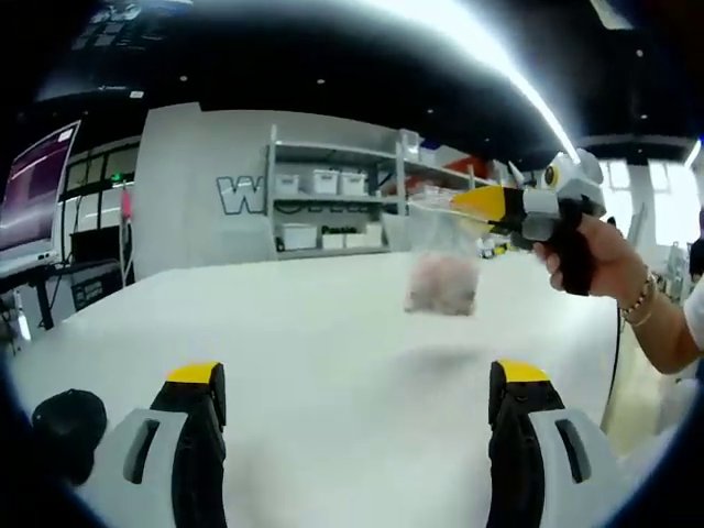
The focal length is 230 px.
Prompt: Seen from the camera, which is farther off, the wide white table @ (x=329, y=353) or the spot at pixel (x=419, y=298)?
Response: The wide white table @ (x=329, y=353)

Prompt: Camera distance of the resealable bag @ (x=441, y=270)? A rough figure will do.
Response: 18 cm

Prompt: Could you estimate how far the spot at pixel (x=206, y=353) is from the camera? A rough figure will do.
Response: 21 cm

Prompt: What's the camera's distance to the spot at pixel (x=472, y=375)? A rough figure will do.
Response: 17 cm

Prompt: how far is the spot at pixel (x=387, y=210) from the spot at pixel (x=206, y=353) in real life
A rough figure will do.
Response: 311 cm

